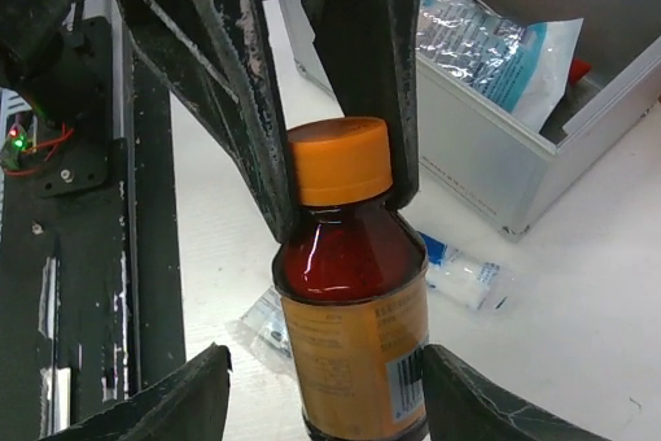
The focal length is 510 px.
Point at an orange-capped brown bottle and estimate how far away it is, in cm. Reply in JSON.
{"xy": [350, 269], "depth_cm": 12.7}
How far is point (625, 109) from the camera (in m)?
0.318
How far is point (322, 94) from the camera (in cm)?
44.6
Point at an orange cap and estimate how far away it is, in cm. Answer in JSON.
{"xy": [341, 153], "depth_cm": 11.8}
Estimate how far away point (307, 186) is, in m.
0.122
